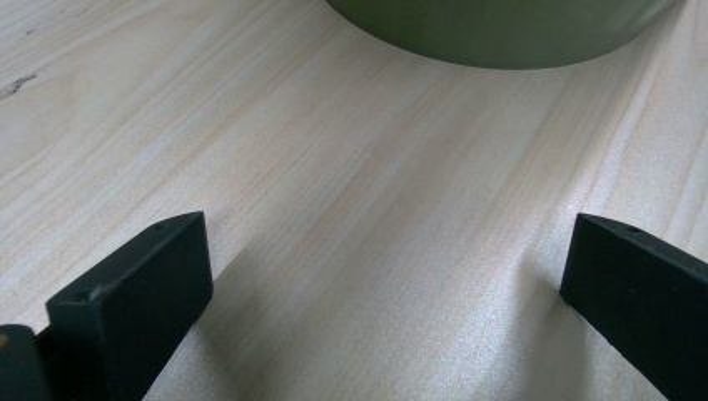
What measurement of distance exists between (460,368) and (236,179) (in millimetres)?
82

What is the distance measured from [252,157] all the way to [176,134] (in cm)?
2.8

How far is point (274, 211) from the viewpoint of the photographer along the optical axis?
107mm

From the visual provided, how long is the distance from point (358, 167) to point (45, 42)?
0.133 m

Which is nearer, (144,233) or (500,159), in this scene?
(144,233)

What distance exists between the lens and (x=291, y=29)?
142 millimetres

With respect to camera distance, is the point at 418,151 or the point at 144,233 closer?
the point at 144,233

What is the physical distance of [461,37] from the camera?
12.0 cm

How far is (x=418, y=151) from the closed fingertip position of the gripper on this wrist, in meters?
0.026

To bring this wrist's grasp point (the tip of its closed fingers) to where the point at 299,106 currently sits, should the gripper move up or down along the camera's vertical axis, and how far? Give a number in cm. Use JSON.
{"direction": "up", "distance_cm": 4.0}

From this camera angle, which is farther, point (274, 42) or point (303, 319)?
point (274, 42)

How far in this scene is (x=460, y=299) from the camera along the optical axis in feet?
0.312

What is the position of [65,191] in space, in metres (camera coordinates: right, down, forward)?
(-0.088, -0.003, 0.110)

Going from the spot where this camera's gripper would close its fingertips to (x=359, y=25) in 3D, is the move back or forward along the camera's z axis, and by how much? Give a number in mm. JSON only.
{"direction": "forward", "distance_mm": 27}

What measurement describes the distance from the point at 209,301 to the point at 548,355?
86 millimetres

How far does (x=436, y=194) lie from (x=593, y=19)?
0.239 ft

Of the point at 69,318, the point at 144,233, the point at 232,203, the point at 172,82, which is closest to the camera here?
the point at 69,318

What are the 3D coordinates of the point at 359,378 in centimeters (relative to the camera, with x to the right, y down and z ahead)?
(0.1, 4.3, 8.7)

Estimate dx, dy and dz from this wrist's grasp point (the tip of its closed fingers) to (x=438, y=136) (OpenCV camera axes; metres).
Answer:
(0.018, -0.029, 0.005)

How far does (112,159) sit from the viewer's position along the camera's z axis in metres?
0.115

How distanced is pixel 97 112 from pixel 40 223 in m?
0.041

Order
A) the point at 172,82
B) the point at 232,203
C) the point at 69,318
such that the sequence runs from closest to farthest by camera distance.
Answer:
the point at 69,318 → the point at 232,203 → the point at 172,82

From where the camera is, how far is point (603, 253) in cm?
7.5

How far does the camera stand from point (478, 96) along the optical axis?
126mm

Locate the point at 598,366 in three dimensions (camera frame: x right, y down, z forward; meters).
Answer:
(0.060, 0.041, 0.088)

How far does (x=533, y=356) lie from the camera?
0.089 m

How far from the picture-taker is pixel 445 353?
8.9cm
